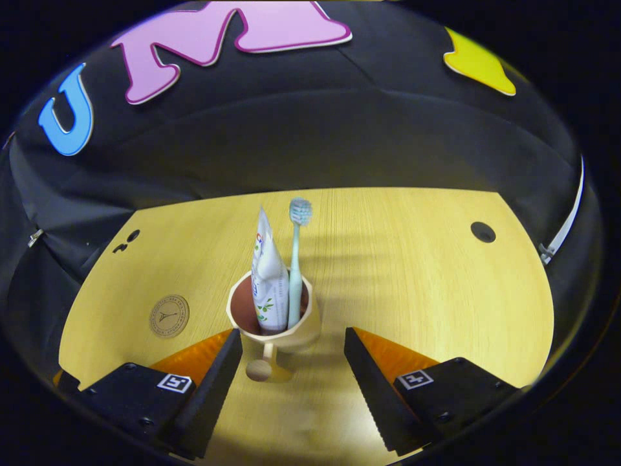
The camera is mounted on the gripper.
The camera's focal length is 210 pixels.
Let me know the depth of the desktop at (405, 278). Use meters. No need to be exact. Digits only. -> 0.26
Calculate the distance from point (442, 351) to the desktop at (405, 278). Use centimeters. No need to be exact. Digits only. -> 13
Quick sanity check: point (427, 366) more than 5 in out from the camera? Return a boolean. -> False
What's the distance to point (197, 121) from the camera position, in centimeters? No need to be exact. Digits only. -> 27
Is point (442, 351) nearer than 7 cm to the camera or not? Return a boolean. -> False
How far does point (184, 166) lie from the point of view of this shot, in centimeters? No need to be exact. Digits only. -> 36
